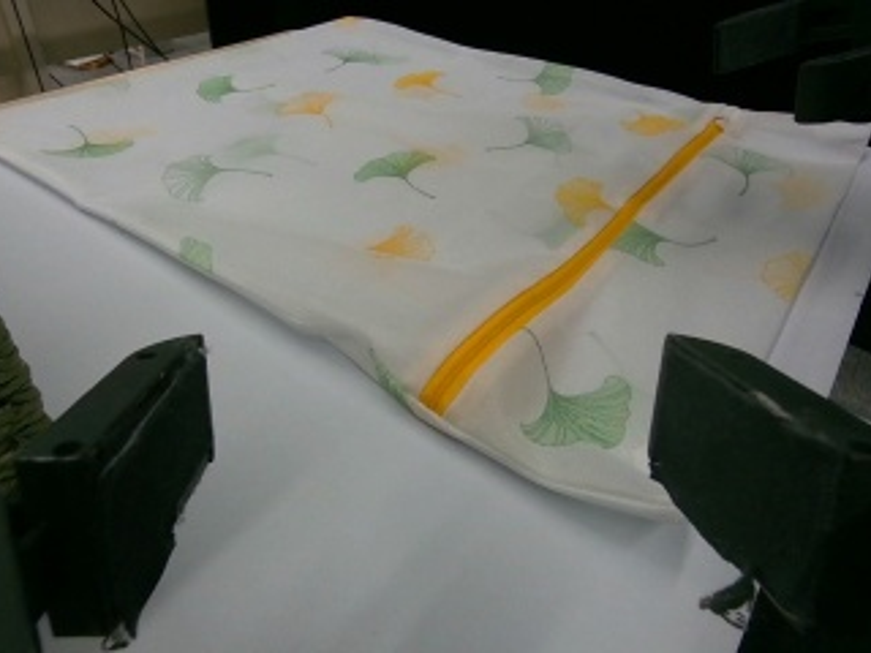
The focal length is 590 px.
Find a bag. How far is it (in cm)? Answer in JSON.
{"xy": [423, 175], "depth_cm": 38.3}
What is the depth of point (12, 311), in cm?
25.2
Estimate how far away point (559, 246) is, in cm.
32.3
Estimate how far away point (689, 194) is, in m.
0.376
